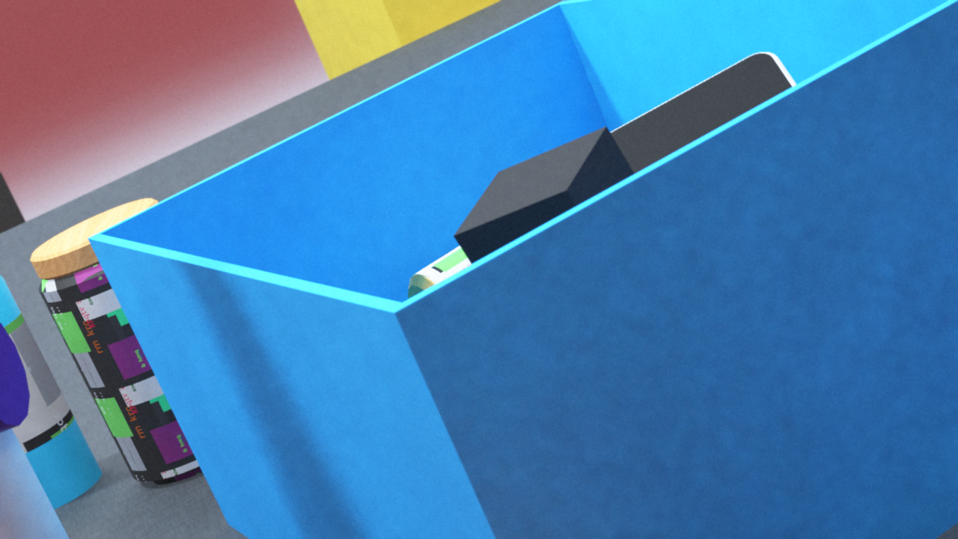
The photo places the point at (698, 52) at a depth of 0.887 m.
When the point at (842, 433) and the point at (115, 281) are compared by camera distance, the farther is the point at (115, 281).
The point at (182, 451) and the point at (698, 52) are 0.380 m apart.
The segment joining the point at (142, 310) and the point at (525, 456) has a length of 0.355 m.
In this photo, of the point at (142, 310) and the point at (287, 131), the one closer to the camera is the point at (142, 310).
